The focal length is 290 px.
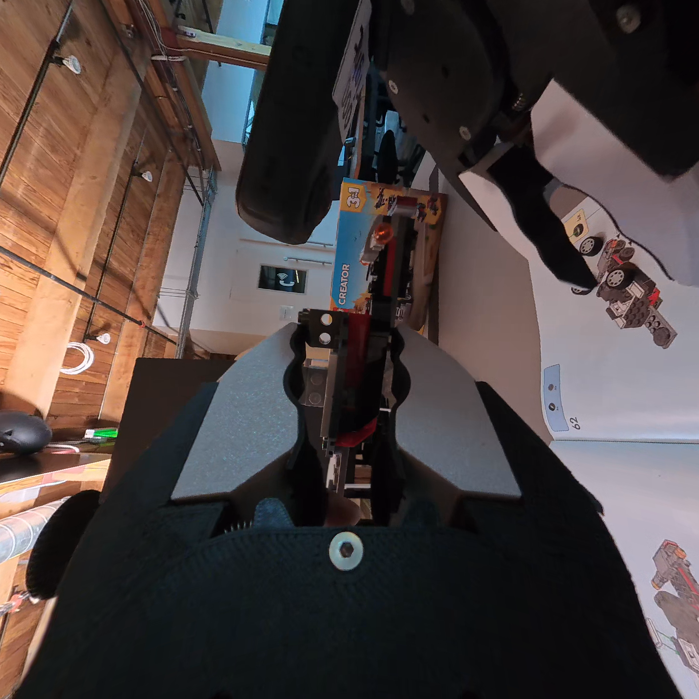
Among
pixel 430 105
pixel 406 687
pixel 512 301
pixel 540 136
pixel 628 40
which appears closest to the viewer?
pixel 406 687

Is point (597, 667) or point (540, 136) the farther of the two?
point (540, 136)

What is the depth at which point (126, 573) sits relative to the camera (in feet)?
0.165

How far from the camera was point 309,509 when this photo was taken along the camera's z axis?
89 mm

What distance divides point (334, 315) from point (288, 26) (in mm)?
92

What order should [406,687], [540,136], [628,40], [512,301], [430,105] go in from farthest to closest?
[512,301] > [430,105] > [540,136] > [628,40] > [406,687]

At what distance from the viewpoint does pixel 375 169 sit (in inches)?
108.93

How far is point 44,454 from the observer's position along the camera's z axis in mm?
2273

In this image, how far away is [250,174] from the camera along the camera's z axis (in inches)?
3.96

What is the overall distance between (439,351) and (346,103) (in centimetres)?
9.8

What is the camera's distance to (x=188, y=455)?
7.0cm

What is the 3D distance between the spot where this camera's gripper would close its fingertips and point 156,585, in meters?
0.112

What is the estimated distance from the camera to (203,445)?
0.237 ft

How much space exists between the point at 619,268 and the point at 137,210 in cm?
521.2

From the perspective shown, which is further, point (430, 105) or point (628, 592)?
point (430, 105)

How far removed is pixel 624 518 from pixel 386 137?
3.211 m

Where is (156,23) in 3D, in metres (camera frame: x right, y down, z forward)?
(-2.186, -3.701, 3.325)

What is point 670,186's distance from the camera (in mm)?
75

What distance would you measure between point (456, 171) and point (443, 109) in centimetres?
4.1

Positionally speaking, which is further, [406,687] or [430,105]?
[430,105]

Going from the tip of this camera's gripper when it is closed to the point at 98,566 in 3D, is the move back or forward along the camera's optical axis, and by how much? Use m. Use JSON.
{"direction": "back", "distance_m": 0.092}

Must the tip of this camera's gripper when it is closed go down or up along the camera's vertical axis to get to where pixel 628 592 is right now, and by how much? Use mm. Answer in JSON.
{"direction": "down", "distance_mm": 49}

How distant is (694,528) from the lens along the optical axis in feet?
0.504

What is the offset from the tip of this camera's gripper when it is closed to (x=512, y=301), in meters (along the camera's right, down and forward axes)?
(0.179, -0.043, 0.179)

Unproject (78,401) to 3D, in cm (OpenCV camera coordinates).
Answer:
(-304.6, 58.8, 330.0)

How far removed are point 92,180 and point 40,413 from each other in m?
2.301

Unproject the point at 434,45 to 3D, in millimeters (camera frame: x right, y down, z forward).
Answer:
(27, -97, 94)
